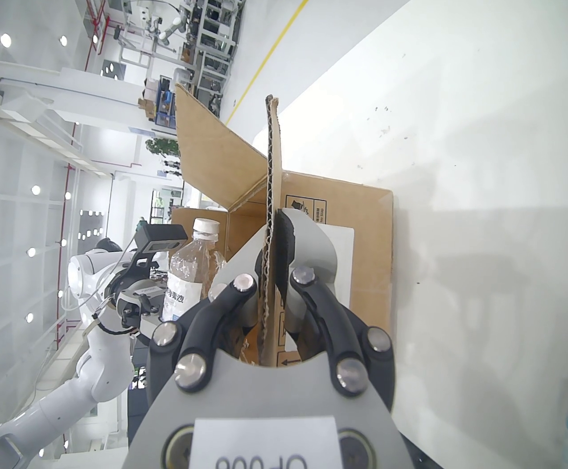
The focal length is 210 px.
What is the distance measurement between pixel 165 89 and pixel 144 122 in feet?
3.169

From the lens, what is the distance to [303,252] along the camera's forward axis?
0.096m

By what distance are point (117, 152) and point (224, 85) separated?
4.159 m

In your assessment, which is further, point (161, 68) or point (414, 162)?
point (161, 68)

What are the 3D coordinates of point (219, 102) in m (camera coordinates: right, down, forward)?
(-1.584, -3.157, 4.873)

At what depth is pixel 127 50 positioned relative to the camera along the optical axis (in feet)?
13.596

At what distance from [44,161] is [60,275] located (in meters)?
3.255

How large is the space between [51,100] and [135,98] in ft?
6.011

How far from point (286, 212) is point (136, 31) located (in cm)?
679.9

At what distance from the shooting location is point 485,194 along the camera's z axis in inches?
8.04

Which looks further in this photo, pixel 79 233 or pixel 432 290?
pixel 79 233

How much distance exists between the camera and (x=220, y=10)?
381.1cm

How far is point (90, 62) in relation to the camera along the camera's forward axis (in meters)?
4.905

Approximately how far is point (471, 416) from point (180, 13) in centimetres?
599.8

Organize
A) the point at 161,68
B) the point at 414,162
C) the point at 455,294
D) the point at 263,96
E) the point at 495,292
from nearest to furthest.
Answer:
1. the point at 495,292
2. the point at 455,294
3. the point at 414,162
4. the point at 263,96
5. the point at 161,68

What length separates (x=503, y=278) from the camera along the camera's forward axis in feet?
0.618

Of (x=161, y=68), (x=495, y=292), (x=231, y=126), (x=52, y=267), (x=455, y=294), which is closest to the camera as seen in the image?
(x=495, y=292)

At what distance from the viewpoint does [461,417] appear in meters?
0.207

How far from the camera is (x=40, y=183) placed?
473.4 centimetres

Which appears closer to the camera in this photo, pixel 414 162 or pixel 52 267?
pixel 414 162

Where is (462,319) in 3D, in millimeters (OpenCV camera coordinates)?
(182, 88, 217)

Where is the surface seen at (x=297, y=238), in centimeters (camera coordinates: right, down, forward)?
(0.5, 0.2, 10.0)

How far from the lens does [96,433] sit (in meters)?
4.863
